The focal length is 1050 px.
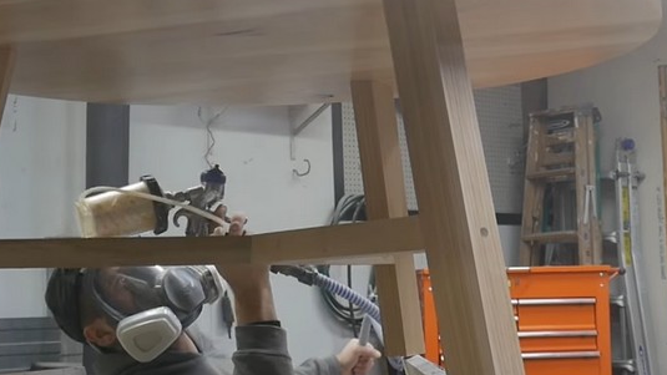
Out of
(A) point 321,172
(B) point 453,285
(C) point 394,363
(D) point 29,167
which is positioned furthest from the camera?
(A) point 321,172

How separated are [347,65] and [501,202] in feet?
16.5

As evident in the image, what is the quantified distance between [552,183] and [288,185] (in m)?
1.74

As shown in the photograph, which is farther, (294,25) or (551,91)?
(551,91)

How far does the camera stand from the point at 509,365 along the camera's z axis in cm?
57

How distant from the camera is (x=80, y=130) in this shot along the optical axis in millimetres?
4063

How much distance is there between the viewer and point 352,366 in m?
1.97

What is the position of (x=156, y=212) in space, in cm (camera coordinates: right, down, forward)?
(-19, 3, 115)

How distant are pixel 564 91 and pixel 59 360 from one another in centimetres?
335

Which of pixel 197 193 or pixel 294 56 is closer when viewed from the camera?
pixel 294 56

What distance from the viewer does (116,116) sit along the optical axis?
13.2 ft

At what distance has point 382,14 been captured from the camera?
617 mm

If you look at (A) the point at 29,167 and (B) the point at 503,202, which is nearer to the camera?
(A) the point at 29,167

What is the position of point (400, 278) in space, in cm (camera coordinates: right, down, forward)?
(6, 9, 101)

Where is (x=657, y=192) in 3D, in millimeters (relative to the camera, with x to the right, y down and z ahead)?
(1675, 26, 5399)

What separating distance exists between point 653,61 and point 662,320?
134 centimetres

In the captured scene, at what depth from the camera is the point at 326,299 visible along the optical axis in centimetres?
469

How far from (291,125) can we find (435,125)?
417 centimetres

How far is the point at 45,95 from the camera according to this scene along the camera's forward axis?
93 centimetres

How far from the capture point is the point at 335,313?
15.5 ft

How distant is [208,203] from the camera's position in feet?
4.59

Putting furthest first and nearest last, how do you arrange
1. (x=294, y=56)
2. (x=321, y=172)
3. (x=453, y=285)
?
(x=321, y=172) → (x=294, y=56) → (x=453, y=285)

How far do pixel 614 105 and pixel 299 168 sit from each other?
1927 mm
